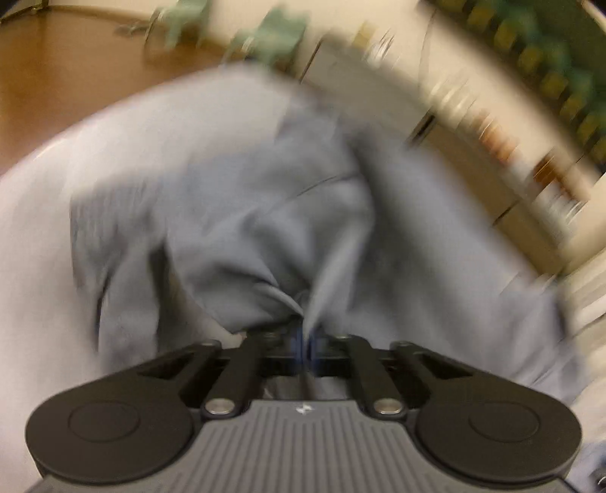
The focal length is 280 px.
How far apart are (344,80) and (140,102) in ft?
3.863

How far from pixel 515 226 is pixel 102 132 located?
1.576m

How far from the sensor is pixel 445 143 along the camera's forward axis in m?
1.107

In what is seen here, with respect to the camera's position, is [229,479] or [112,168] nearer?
[229,479]

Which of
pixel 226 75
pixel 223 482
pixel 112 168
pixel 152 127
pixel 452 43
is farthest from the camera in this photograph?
pixel 452 43

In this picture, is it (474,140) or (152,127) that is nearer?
(152,127)

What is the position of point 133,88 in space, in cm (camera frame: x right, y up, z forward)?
(-86.9, 87.0, 103.7)

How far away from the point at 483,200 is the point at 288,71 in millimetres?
1329

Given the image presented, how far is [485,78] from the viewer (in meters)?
1.053

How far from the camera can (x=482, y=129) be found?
119.1cm

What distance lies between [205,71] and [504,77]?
1710mm

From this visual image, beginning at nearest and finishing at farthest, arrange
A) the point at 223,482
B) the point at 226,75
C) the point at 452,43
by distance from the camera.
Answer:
1. the point at 223,482
2. the point at 226,75
3. the point at 452,43

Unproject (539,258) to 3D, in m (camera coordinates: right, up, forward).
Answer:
(1.274, 0.018, 1.152)

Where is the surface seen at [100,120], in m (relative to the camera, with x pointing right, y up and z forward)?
(-0.237, 0.164, 0.235)

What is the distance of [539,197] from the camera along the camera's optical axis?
1078 mm

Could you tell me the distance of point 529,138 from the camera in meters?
1.124

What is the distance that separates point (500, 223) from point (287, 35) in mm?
1537

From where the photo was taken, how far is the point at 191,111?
30.0cm

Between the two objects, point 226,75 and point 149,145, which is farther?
point 226,75

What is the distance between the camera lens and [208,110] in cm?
31.5

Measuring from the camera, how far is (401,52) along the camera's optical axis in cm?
117.0

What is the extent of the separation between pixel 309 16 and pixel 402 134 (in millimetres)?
935

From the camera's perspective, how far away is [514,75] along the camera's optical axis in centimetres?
90.2
